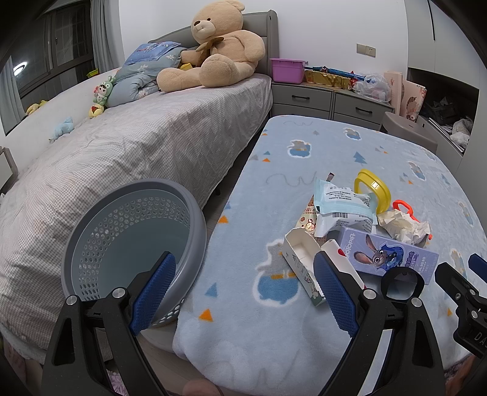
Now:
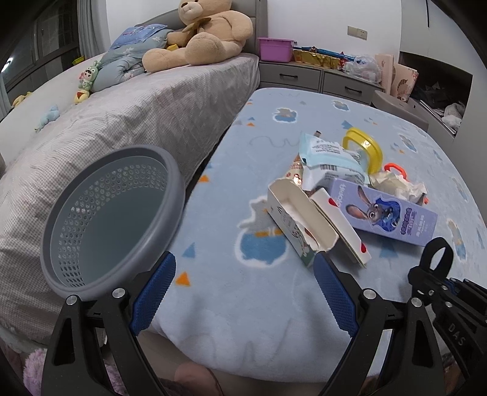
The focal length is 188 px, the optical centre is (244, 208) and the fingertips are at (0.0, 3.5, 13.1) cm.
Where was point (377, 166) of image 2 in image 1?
[386, 206]
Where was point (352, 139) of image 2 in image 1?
[363, 180]
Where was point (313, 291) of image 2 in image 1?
[319, 327]
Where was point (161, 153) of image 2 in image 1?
[183, 192]
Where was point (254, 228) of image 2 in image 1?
[270, 271]
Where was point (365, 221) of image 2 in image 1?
[370, 266]
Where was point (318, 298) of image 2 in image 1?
[323, 332]
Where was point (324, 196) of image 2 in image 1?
[334, 246]
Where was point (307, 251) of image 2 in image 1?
[316, 295]
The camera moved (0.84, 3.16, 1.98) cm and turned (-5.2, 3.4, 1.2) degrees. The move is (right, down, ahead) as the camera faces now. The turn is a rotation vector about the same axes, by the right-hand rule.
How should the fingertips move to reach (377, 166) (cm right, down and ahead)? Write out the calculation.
Match in image 1: (386, 206)
Lens distortion: too large to triangulate
Depth by eye ≈ 21.0 cm
Right of the camera ≈ 18.7 cm
Down from the camera ≈ -5.8 cm
From the fingertips = (right, down, depth) − fingertips = (18.7, -5.8, 21.0) − (0.0, 3.5, 13.1) = (18.7, -9.3, 7.9) cm
If I closed now, would that point be between the fingertips? no
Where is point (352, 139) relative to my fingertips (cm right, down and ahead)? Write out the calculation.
Match in image 1: (363, 180)
Lens distortion: too large to triangulate
Depth by eye ≈ 21.2 cm
Right of the camera ≈ 14.7 cm
Down from the camera ≈ -9.4 cm
From the fingertips = (right, down, depth) − fingertips = (14.7, -9.4, 21.2) − (0.0, 3.5, 13.1) = (14.7, -12.9, 8.1) cm
If I closed now, would that point be between the fingertips? no
